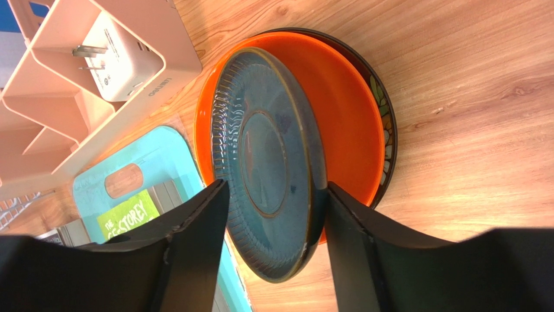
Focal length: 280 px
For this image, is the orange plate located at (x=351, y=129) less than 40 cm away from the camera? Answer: Yep
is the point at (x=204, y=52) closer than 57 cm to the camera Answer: Yep
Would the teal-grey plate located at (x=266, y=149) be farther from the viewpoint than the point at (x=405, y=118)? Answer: Nope
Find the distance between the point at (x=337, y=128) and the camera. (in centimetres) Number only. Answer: 15.3
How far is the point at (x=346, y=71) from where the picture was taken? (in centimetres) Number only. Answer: 15.2
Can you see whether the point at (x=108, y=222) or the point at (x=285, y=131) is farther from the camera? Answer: point at (x=108, y=222)
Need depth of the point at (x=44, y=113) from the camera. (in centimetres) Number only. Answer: 28.5
